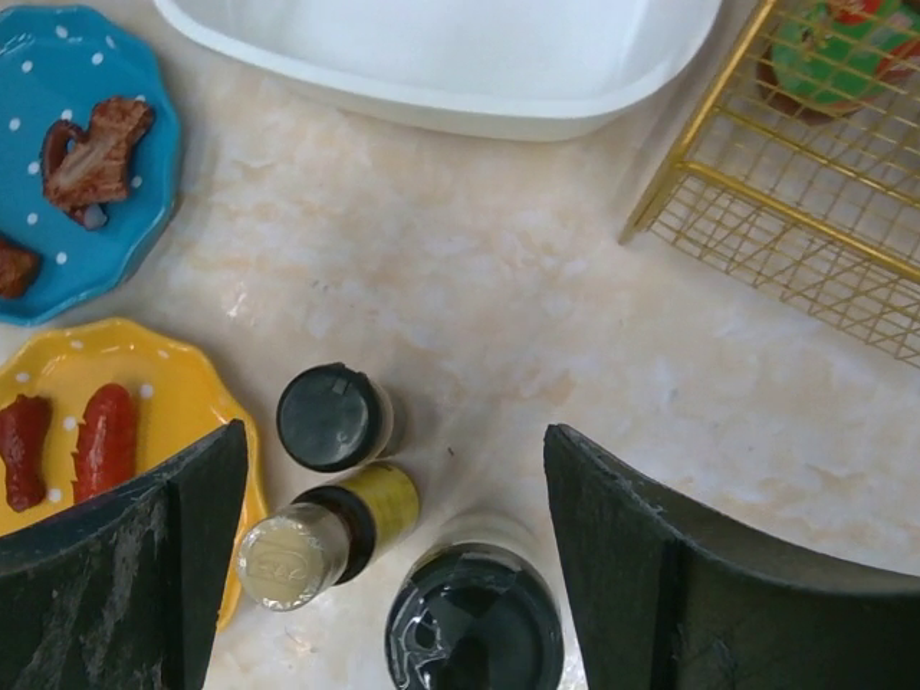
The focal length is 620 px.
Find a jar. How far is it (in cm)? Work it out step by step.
Position in the image: (475, 626)
Opposite edges: (394, 602), (555, 602)
Size in pixels = 555 - 394 = 161 px
Physical size: about 5.6 cm
Distance from the camera = focal length * physical size / size in pixels = 620 * 5.6 / 161 = 21.6 cm
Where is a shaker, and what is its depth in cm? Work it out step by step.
Position in the image: (331, 417)
Opposite edges: (319, 365), (353, 466)
Size in pixels = sqrt((353 - 319)^2 + (466 - 365)^2) = 107 px
Physical size: about 4.0 cm
Distance from the camera = focal length * physical size / size in pixels = 620 * 4.0 / 107 = 23.2 cm
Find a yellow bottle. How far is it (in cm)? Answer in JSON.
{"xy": [388, 503], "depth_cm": 25.9}
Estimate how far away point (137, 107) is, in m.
0.360
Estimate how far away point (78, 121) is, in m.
0.377
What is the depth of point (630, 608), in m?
0.094
